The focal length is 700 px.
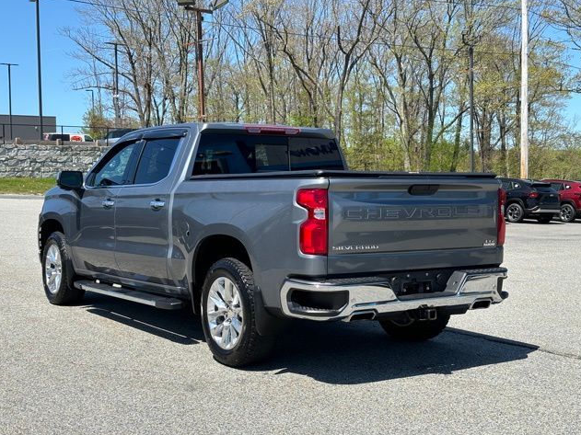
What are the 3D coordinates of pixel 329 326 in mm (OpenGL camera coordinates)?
(412, -1157, -7458)

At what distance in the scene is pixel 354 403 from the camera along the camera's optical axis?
4.81 meters

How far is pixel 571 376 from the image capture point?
18.1 feet

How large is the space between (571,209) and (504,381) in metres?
23.1

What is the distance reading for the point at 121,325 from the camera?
7.42 metres

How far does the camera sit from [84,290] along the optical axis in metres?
7.82

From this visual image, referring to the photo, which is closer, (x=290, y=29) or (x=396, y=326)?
(x=396, y=326)

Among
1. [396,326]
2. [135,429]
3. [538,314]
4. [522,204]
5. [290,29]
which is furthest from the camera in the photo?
[290,29]

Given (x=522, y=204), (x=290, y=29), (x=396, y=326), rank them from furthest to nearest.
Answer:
(x=290, y=29), (x=522, y=204), (x=396, y=326)

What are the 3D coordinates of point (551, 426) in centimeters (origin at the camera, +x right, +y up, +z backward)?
(163, -130, -437)

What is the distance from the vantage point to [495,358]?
607cm

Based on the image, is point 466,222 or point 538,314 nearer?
point 466,222

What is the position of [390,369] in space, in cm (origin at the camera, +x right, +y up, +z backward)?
(82, -124, -573)

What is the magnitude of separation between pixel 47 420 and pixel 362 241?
8.01 feet

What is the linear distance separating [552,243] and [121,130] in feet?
106

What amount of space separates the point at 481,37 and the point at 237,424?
40.7 m

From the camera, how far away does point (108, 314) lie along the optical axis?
316 inches

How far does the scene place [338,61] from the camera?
144 feet

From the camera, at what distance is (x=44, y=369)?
562cm

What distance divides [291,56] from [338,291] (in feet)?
109

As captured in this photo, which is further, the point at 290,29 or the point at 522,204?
the point at 290,29

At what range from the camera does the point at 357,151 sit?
4656 centimetres

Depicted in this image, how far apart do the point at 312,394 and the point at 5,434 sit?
204 centimetres
